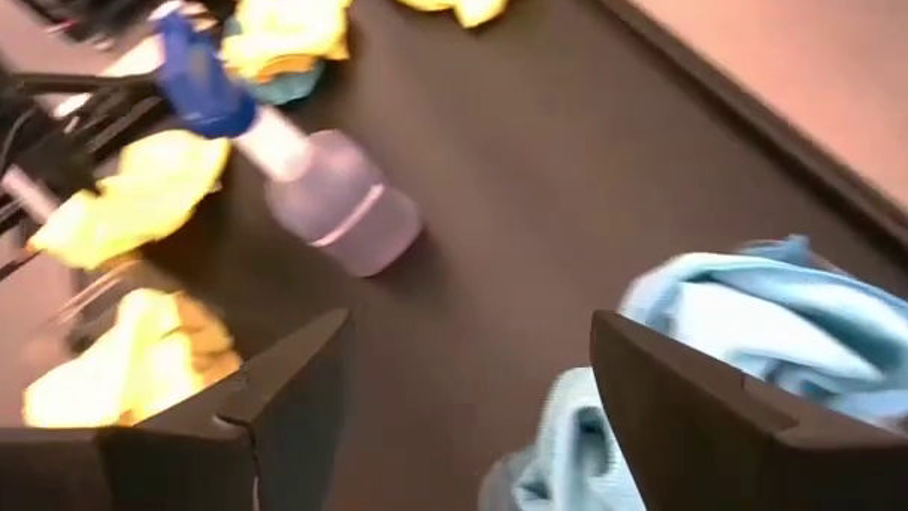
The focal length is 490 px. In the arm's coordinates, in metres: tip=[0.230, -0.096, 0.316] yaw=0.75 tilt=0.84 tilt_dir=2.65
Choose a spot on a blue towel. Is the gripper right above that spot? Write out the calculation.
Blue towel: at (807, 326)
Going straight down, the gripper lands at: (573, 416)
Error right in the image ≈ 0.135 m
Error up in the image ≈ 0.044 m
Image right, in the arm's axes = (cos(yaw), sin(yaw)) = (cos(0.75), sin(0.75)) = (0.732, 0.682)
Image up, in the arm's axes = (-sin(yaw), cos(yaw)) = (-0.682, 0.732)
Move = error right * image right + error up * image up = 0.135 * (0.732, 0.682) + 0.044 * (-0.682, 0.732) = (0.069, 0.124) m
Goal = tip + move = (0.230, -0.096) + (0.069, 0.124) = (0.299, 0.028) m
Length of the move = sqrt(0.069^2 + 0.124^2) = 0.142 m
Lined up (within 0.02 m)? 0.142 >= 0.02, so no
